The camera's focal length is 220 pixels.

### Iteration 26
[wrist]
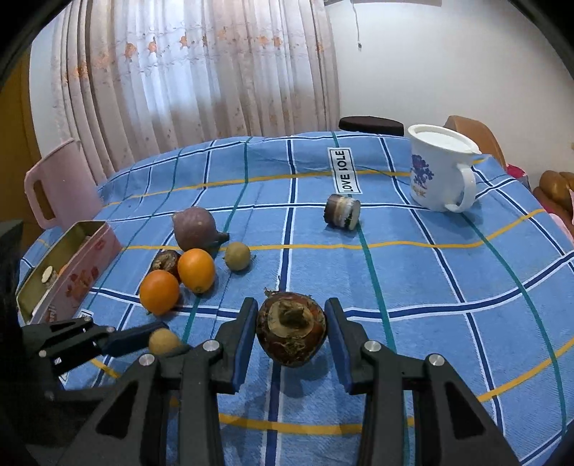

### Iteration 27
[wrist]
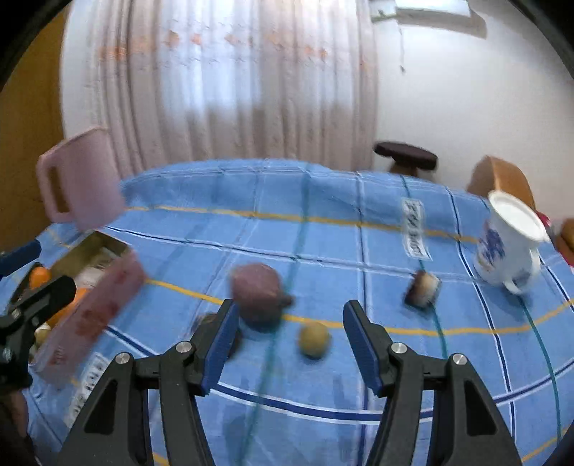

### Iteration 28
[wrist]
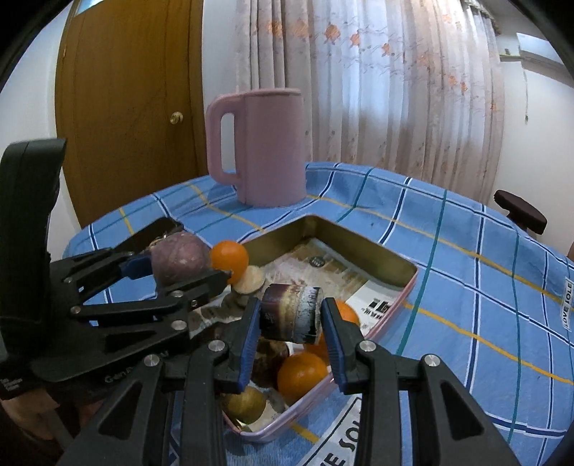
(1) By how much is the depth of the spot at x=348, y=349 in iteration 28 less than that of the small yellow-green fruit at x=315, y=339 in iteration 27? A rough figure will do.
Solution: 8 cm
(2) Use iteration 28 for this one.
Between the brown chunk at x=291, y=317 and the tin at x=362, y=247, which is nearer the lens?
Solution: the brown chunk
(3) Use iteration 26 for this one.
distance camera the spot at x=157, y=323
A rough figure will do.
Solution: ~14 cm
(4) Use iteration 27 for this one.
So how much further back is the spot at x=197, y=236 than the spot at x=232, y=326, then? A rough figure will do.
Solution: ~19 cm
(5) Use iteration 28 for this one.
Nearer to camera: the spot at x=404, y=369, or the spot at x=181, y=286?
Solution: the spot at x=404, y=369
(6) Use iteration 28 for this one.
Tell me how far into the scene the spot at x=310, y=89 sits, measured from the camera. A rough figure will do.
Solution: ~80 cm
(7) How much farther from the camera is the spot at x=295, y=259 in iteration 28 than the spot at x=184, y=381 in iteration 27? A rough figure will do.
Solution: 21 cm
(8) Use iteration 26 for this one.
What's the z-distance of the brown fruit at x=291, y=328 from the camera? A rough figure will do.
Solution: ~10 cm
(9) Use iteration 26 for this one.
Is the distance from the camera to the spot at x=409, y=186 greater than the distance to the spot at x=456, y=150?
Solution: yep
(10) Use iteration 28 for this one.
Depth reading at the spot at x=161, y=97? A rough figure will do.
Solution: ~70 cm
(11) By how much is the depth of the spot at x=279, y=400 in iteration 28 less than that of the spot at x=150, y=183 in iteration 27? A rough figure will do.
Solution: 26 cm
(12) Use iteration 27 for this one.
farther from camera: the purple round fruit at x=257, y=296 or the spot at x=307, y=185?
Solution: the spot at x=307, y=185
